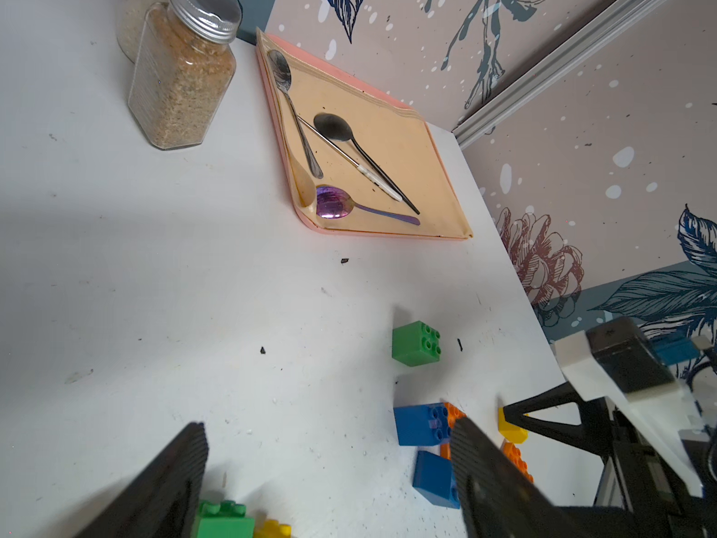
Based on the image, should the gripper go left or right to retreat from the blue brick located at (434, 483)? left
where is the blue brick located at (434, 483) relative to the green brick located at (416, 339) in camera left/right, up/down, forward/back terms? I need it in cm. Roughly is fine. 0 cm to the right / 11 cm down / 4 cm back
